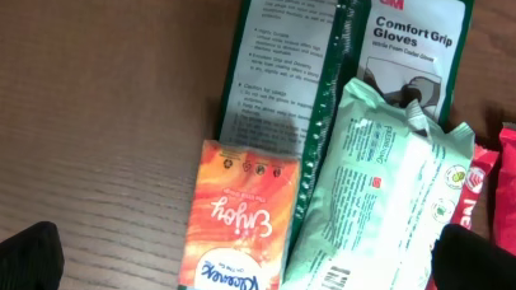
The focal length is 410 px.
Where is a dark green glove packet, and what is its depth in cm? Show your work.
Pixel: (393, 12)
Edges: (232, 54), (451, 102)
Apparent size = √((451 − 232)² + (102 − 54)²) = 224 px
Actual size ≈ 13.6 cm
Distance = focal length × actual size / apparent size = 410 × 13.6 / 224 = 24.9 cm
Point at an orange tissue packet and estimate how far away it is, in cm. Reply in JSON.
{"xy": [242, 228], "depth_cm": 20.2}
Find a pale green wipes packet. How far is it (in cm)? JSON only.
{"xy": [375, 188], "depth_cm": 21.4}
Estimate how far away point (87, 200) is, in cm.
24.3
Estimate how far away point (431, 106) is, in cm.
24.6
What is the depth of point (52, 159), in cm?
24.3
